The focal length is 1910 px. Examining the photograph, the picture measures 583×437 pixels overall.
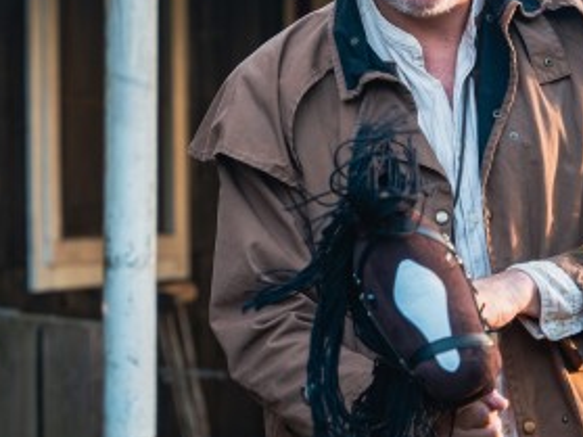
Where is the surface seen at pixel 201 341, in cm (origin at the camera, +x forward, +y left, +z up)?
(918, 43, -59)

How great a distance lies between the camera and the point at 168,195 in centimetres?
888

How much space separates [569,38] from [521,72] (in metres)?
0.12

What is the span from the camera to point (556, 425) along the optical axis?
2.87 m

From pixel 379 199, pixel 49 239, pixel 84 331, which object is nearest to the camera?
pixel 379 199

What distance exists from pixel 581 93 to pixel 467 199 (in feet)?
0.82

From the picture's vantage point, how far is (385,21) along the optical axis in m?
3.00

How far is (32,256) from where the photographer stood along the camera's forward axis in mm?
7888

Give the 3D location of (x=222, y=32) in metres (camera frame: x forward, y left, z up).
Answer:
(9.06, 0.33, 0.88)

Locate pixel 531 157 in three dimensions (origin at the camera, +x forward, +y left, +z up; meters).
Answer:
(2.91, -0.36, 0.09)

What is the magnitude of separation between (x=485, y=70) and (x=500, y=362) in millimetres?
505

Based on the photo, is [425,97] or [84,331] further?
[84,331]

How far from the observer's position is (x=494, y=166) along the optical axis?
2895 millimetres

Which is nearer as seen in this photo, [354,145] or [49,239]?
[354,145]

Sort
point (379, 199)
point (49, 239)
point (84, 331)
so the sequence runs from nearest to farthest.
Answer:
point (379, 199) < point (84, 331) < point (49, 239)

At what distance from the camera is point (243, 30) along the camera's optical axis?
9.18 m

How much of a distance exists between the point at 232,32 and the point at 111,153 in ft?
16.1

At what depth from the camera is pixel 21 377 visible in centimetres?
588

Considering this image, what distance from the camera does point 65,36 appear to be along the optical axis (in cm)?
811

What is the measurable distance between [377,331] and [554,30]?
68cm

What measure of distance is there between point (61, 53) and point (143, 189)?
3894 mm

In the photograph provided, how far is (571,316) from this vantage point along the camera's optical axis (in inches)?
110
